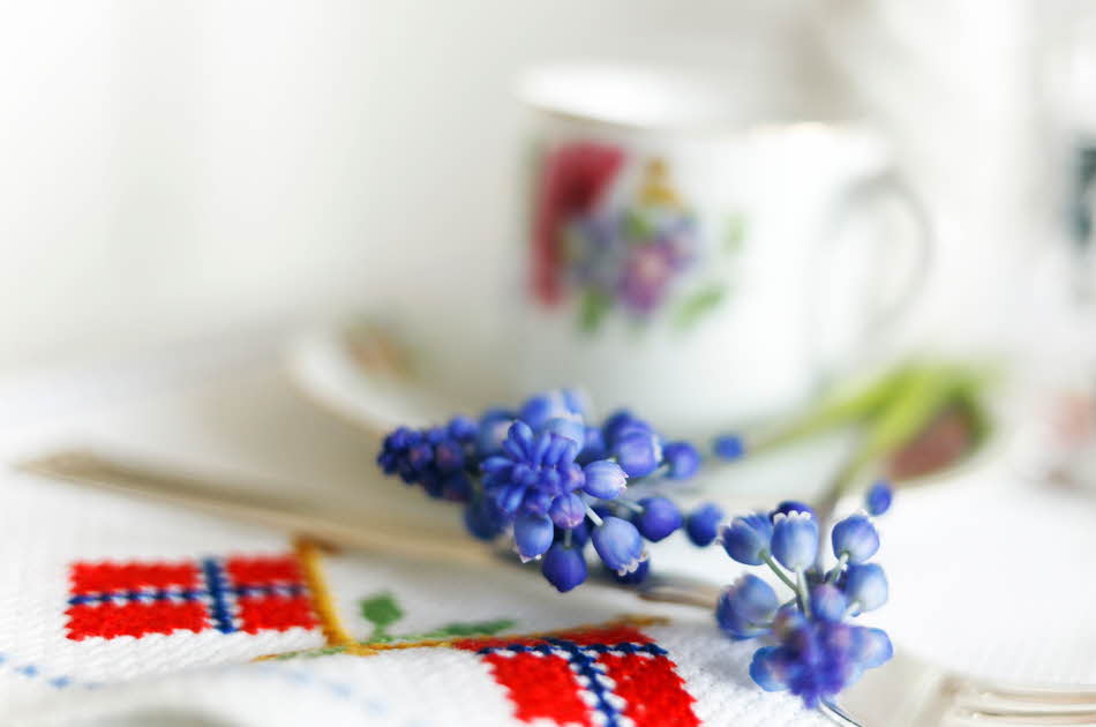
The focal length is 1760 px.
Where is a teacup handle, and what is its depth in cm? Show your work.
Location: (903, 291)
Opposite edges: (823, 386), (901, 178)
Span in pixels = √((901 - 823)² + (386 - 178)²) = 222 px
True span ≈ 4.2 cm
Distance = focal length × true span / span in pixels = 1760 × 4.2 / 222 = 33.3 cm
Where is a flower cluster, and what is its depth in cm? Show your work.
Location: (550, 481)
Opposite edges: (382, 447), (712, 525)
Span in pixels = √((712 - 382)² + (525 - 447)²) = 339 px
True span ≈ 4.9 cm
Distance = focal length × true span / span in pixels = 1760 × 4.9 / 339 = 25.4 cm
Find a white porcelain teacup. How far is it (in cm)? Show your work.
Location: (702, 249)
Opposite edges: (532, 208), (913, 294)
Span in pixels = √((913 - 532)² + (294 - 208)²) = 391 px
True span ≈ 7.3 cm
Distance = focal length × true span / span in pixels = 1760 × 7.3 / 391 = 32.9 cm
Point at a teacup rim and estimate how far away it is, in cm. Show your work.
Location: (673, 84)
Opposite edges: (513, 84), (870, 129)
Span in pixels = √((870 - 513)² + (129 - 84)²) = 360 px
True span ≈ 7.4 cm
Distance = focal length × true span / span in pixels = 1760 × 7.4 / 360 = 36.2 cm
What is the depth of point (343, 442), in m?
0.344
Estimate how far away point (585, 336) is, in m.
0.334
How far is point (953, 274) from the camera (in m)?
0.374
